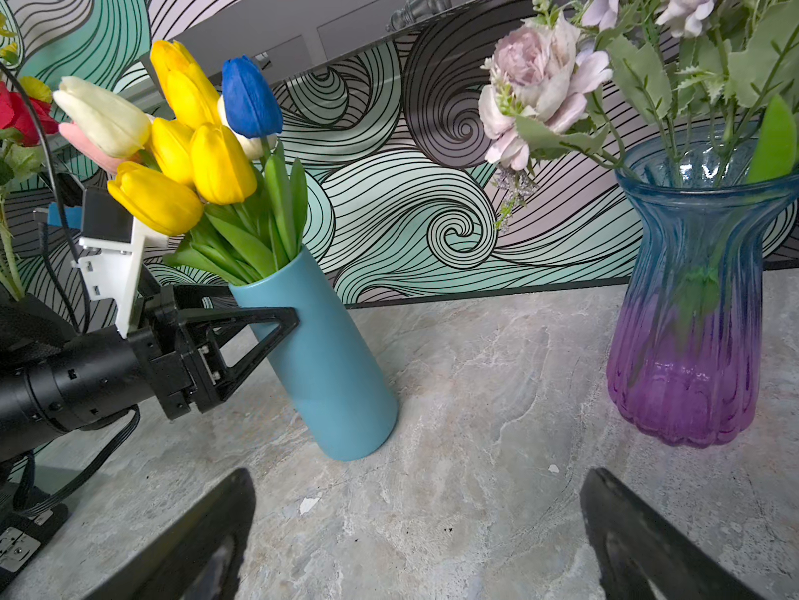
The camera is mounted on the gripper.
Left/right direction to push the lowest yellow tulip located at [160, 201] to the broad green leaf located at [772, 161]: right.
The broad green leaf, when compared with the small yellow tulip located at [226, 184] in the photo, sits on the right.
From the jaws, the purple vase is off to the right as seen in the photo.
